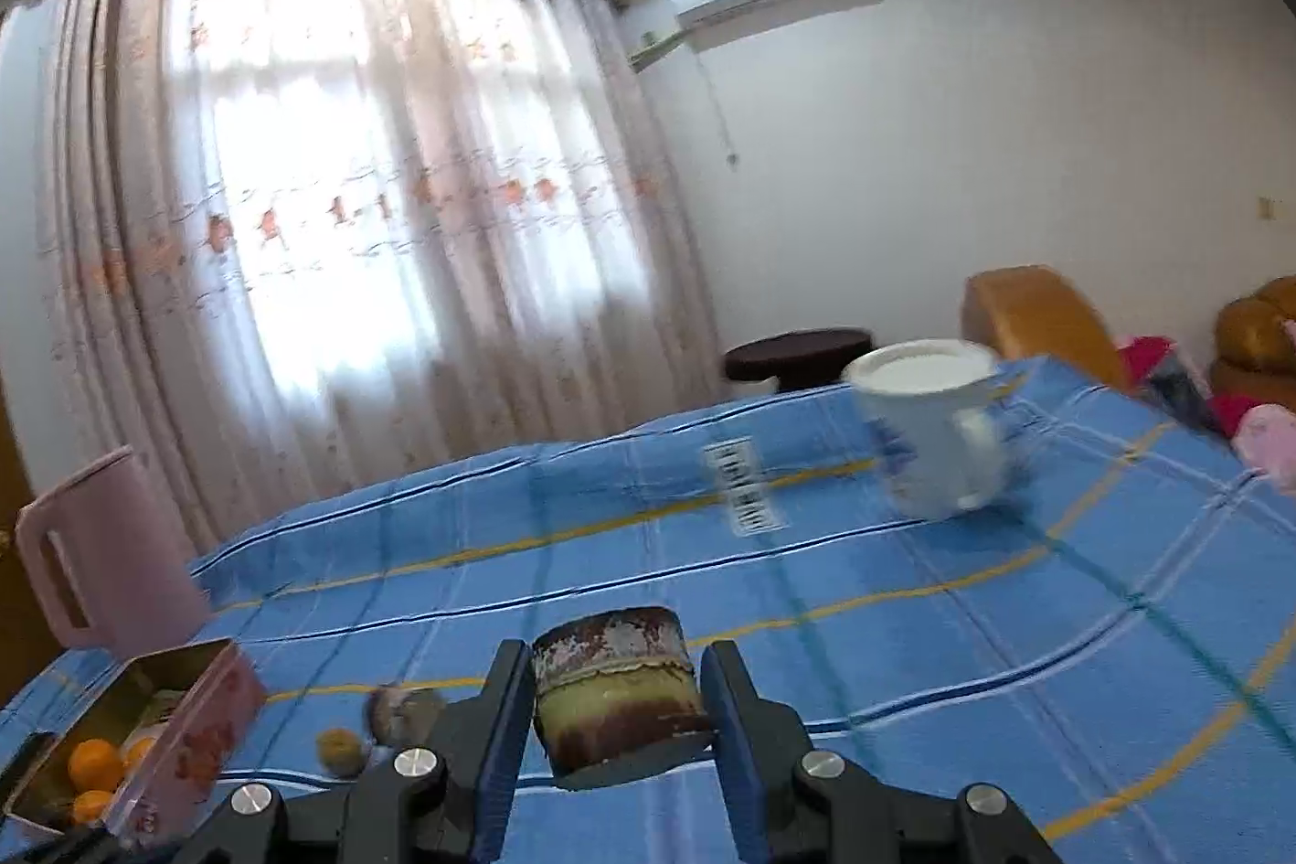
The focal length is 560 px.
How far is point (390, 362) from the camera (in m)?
1.32
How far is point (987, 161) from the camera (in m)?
1.51
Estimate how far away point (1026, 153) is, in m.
1.39
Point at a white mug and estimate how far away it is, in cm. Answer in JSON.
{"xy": [924, 394], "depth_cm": 28.0}
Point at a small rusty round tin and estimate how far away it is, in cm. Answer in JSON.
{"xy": [619, 709], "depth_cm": 9.4}
